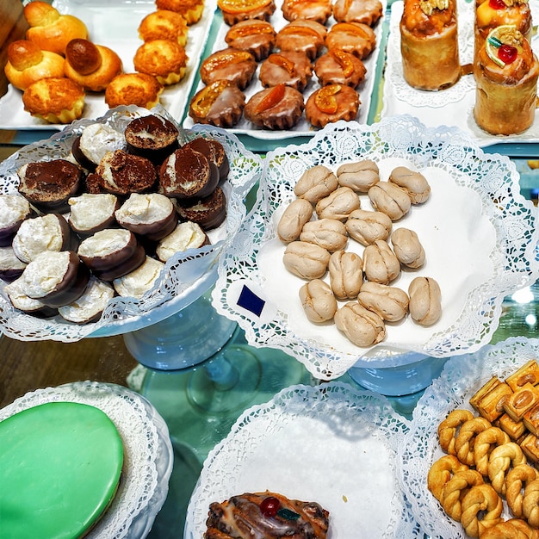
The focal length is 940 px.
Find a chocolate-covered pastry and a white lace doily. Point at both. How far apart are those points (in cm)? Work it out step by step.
Chocolate-covered pastry: pixel (50, 183), depth ~ 110.8 cm
White lace doily: pixel (313, 460), depth ~ 103.1 cm
Difference in the image plane ~ 43.6 cm
Depth difference = 110.8 - 103.1 = 7.7 cm
Distance = sqrt(difference in the image plane**2 + depth difference**2) = sqrt(43.6**2 + 7.7**2) = 44.3 cm
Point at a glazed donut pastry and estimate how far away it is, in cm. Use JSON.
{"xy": [266, 517], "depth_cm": 92.9}
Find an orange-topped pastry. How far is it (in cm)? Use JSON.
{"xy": [505, 83], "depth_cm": 114.8}
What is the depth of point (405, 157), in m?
1.159
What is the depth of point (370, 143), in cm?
117.4
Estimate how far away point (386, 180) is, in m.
1.155
